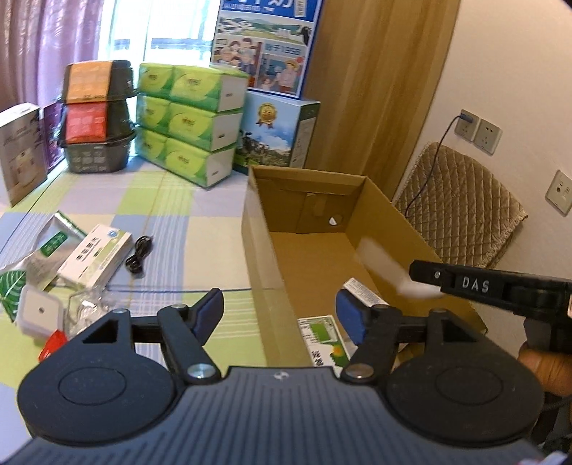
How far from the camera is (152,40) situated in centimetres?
118.7

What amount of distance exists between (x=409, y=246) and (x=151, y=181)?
0.527 meters

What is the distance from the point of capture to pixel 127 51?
1126mm

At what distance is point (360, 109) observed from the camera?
743 mm

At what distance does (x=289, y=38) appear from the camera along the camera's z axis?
18.63 inches

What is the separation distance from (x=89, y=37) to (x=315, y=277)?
1.568 meters

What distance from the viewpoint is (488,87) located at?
0.563 metres

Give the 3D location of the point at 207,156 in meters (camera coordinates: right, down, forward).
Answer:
(-0.158, -0.152, 0.513)

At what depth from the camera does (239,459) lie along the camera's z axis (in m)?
0.035

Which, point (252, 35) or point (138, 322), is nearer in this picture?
point (138, 322)

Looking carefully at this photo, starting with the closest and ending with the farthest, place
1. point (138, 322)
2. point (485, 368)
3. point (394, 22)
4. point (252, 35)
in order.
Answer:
1. point (485, 368)
2. point (138, 322)
3. point (252, 35)
4. point (394, 22)

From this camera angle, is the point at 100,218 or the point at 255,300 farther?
the point at 100,218

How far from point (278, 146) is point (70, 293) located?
494 mm

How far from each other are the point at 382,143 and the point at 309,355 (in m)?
0.837

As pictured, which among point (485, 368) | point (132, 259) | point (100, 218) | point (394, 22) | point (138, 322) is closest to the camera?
point (485, 368)

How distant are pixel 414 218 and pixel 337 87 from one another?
48.7 cm

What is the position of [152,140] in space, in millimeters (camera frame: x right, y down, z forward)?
(-320, -220, 564)

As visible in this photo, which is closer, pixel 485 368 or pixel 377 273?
pixel 485 368

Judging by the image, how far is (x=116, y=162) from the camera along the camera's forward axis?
0.526 metres

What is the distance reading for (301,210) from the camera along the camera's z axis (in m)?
0.476

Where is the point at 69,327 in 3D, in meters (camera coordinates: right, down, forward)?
(-0.275, 0.123, 0.246)

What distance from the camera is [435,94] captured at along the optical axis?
76.7cm

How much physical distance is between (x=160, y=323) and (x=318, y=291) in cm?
34.2
